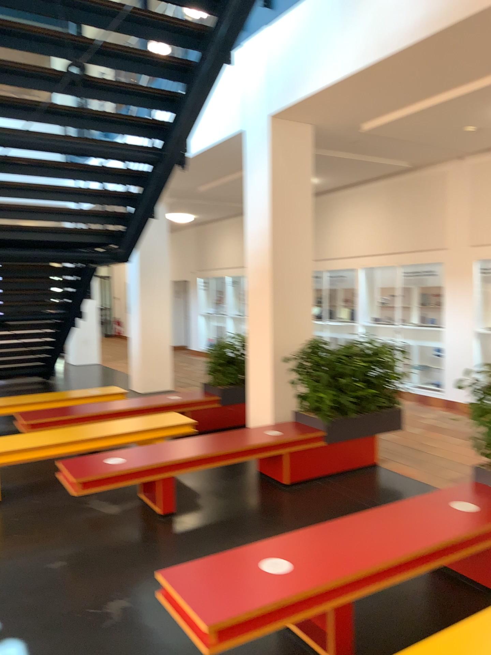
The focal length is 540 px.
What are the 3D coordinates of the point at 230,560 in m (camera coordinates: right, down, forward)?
(-0.07, 1.14, 2.59)

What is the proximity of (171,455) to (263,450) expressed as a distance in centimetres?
77

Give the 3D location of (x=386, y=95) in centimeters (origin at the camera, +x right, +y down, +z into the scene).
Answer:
(121, -192, 464)

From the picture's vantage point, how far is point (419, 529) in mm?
2875

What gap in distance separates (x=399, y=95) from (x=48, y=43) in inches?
112

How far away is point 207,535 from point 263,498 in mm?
852

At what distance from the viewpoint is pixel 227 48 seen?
14.4 feet

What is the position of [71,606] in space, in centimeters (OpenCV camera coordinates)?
(-95, 158, 301)

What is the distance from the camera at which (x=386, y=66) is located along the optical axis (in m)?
4.39

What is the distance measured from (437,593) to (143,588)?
5.53 feet

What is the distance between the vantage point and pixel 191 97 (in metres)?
4.74

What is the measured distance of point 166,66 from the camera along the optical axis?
457 centimetres

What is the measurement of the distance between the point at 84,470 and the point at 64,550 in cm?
59

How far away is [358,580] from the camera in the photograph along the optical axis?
8.18 feet

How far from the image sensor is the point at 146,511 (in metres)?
4.30

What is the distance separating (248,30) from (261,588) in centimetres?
400

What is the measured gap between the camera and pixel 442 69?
4.32 metres

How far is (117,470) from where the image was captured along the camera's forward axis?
4082mm
